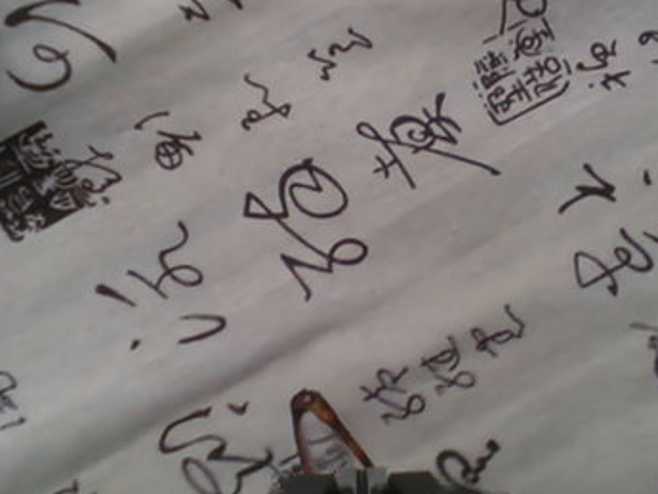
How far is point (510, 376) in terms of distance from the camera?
28.2cm

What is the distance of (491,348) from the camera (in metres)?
0.283

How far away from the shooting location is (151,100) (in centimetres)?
28.5

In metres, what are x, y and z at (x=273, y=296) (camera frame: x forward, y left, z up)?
(0.284, 0.018, -0.016)

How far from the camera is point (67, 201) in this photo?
0.933ft

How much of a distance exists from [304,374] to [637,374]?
0.364ft

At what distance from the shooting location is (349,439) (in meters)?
0.283

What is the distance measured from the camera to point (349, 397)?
283 millimetres

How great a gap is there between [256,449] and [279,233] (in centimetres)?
7.1

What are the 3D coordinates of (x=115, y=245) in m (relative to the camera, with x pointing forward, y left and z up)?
(0.284, 0.069, 0.001)

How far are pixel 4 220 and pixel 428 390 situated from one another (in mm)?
148

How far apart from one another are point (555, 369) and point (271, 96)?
0.130m

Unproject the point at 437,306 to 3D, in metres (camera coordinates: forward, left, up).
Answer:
(0.283, -0.036, -0.020)

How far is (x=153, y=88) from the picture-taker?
285 millimetres

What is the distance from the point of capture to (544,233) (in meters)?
0.283

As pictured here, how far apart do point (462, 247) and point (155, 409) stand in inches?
4.46

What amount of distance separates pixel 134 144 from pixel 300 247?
0.208ft

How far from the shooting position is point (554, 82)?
0.284 metres
